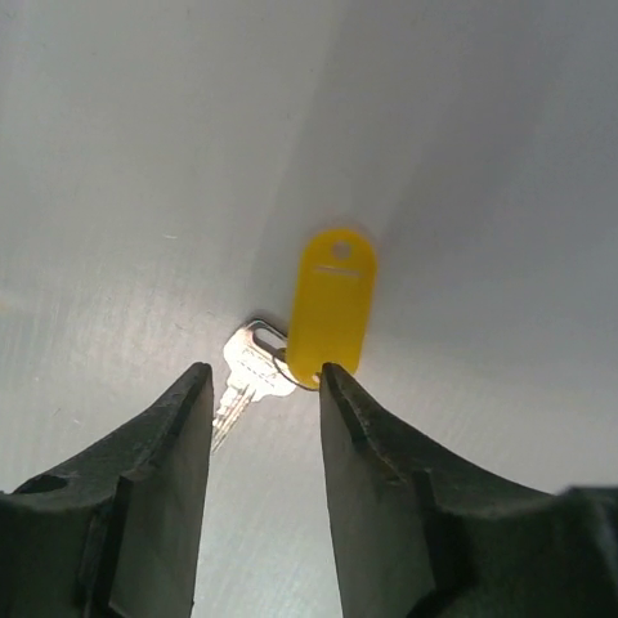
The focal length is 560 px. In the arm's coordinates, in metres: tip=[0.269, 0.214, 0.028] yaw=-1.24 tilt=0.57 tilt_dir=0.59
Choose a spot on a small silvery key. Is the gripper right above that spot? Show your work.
Small silvery key: pixel (251, 367)
Spot straight below the gripper: (276, 341)
Gap right in the picture ≈ -0.007 m
Gap up in the picture ≈ -0.009 m
Picture right, in the arm's axes = (cos(yaw), sin(yaw)) = (cos(-1.24), sin(-1.24)) = (0.325, -0.946)
Picture up, in the arm's axes = (-sin(yaw), cos(yaw)) = (0.946, 0.325)
Move = gap right × picture right + gap up × picture up = -0.007 × (0.325, -0.946) + (-0.009) × (0.946, 0.325) = (-0.011, 0.004) m
Goal = tip + move = (0.269, 0.214) + (-0.011, 0.004) = (0.258, 0.218) m
Length of the move = √((-0.011)² + 0.004²) = 0.012 m
Lined up (within 0.02 m)? 0.012 < 0.02, so yes
